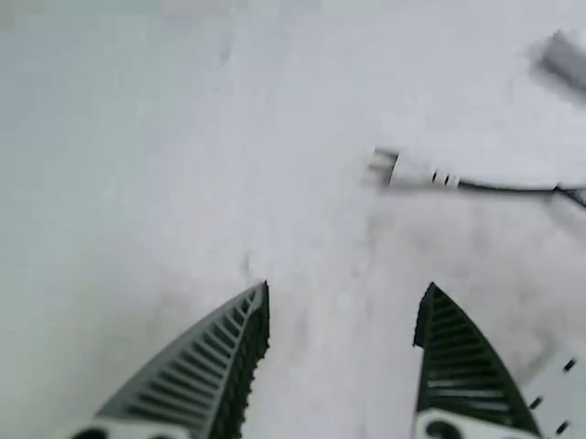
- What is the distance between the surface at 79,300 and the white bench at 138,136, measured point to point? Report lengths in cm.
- roughly 12.5 centimetres
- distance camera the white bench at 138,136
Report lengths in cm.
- roughly 30.6 centimetres
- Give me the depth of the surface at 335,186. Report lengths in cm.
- roughly 25.8 centimetres
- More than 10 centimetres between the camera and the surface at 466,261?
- yes
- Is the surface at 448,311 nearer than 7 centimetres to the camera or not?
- no
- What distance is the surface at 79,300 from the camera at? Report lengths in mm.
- roughly 246 millimetres
